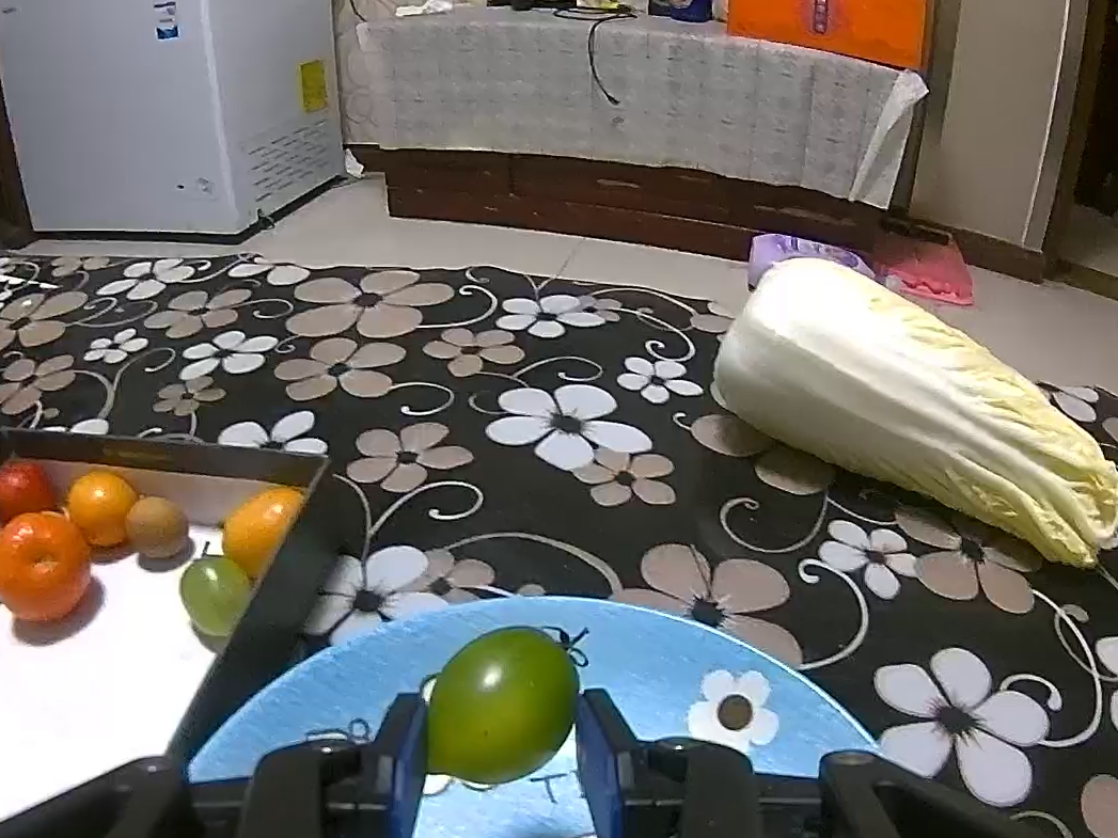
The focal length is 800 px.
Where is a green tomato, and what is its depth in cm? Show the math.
Pixel: (504, 697)
Opposite edges: (503, 629), (503, 781)
Size in the image = 781 - 629 = 152 px
True size ≈ 2.8 cm
Distance from the camera = focal length * true size / size in the image = 800 * 2.8 / 152 = 14.7 cm
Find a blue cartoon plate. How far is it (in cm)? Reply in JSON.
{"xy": [676, 678], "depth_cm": 23.3}
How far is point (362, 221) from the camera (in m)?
1.87
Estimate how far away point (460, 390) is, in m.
0.40
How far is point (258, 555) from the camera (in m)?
0.28
